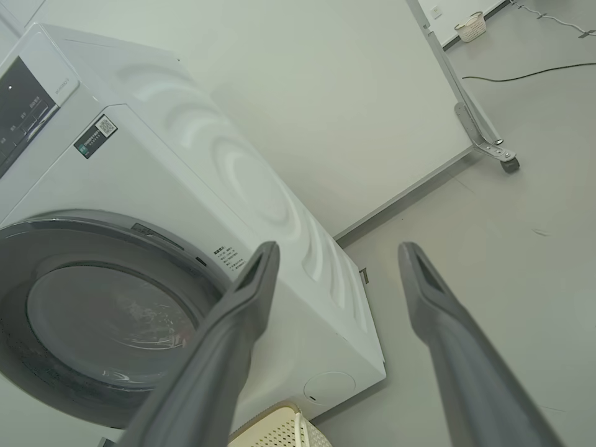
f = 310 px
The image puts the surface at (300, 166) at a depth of 106.1 cm.
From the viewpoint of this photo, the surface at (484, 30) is 243.3 cm away.
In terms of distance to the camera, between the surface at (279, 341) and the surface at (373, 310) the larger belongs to the surface at (373, 310).
